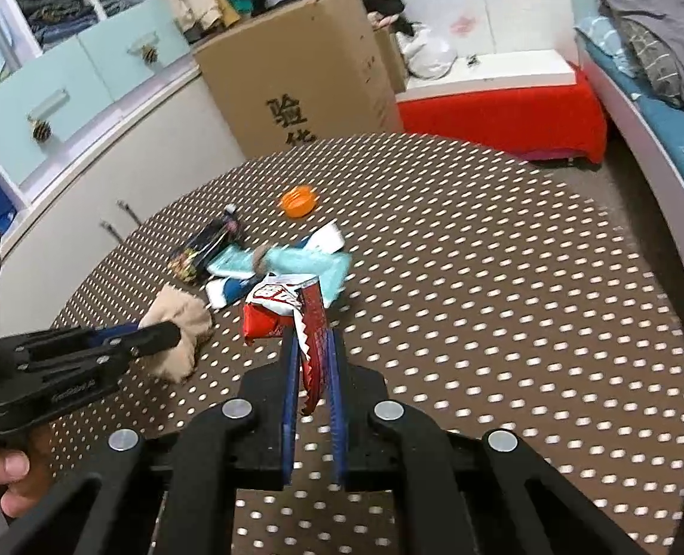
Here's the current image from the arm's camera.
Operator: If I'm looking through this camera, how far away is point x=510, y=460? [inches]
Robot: Roughly 2.5 in from the viewpoint.
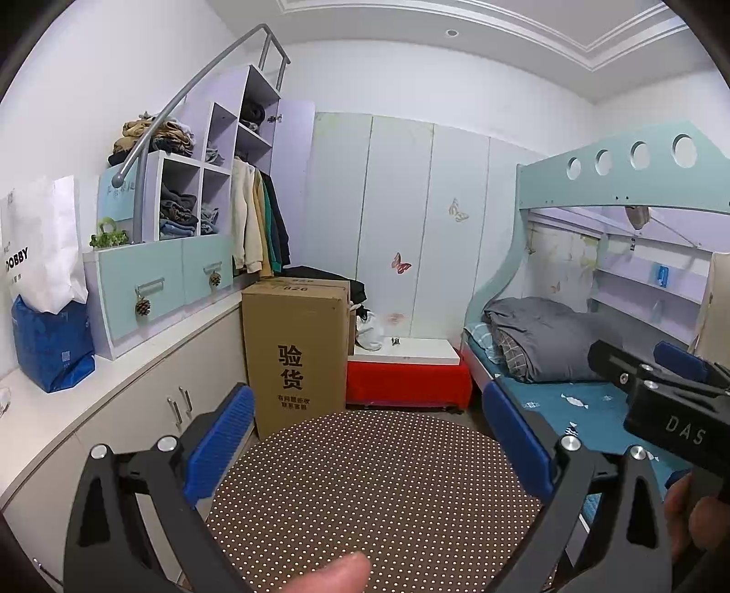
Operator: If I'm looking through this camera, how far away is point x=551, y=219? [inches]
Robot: Roughly 63.7 in from the viewpoint.
